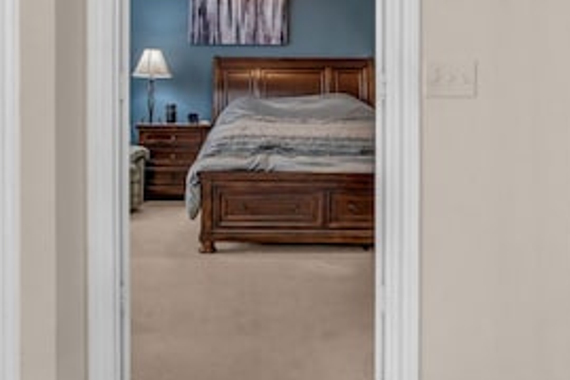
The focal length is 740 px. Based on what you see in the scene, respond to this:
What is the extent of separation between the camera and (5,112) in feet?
5.76

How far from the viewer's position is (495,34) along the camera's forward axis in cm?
234

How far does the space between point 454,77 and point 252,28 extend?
4.63 metres

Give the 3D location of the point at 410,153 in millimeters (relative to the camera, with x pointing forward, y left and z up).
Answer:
(2359, -392, 122)

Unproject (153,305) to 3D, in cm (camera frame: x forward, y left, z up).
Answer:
(360, 63, -54)

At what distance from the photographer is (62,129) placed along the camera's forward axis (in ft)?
6.54

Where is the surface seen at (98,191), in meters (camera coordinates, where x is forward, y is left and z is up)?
(2.33, 0.59, 0.00)

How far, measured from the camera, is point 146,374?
2.78m

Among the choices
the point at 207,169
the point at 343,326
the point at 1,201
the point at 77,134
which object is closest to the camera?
the point at 1,201

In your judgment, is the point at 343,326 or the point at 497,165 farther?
the point at 343,326

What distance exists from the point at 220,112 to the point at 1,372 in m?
5.01

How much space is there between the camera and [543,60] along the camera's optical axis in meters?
2.36

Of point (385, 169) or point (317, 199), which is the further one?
point (317, 199)

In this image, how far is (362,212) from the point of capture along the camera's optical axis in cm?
456

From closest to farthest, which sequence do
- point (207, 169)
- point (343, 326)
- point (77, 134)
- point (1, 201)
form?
point (1, 201) < point (77, 134) < point (343, 326) < point (207, 169)

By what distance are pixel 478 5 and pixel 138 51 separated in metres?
4.96

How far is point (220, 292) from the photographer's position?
381cm

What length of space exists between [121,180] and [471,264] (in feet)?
3.79

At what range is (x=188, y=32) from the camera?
6.79 m

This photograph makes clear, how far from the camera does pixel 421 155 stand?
237 centimetres

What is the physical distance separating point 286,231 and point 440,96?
7.73 feet

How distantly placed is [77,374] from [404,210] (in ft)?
3.68

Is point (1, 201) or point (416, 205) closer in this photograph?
point (1, 201)
